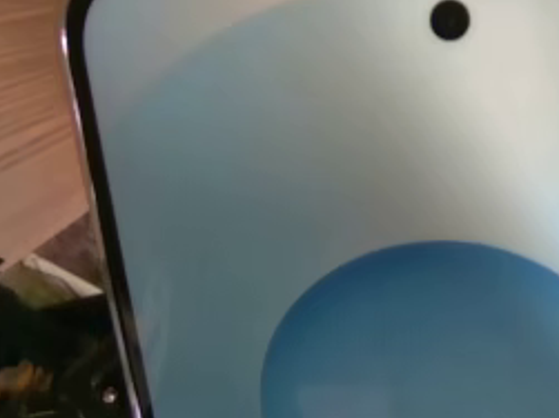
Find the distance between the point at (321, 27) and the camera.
66 millimeters

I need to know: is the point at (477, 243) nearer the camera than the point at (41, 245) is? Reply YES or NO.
YES

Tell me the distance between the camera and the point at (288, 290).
75 millimeters

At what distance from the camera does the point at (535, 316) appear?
70 millimeters

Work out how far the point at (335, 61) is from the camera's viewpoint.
67 millimeters

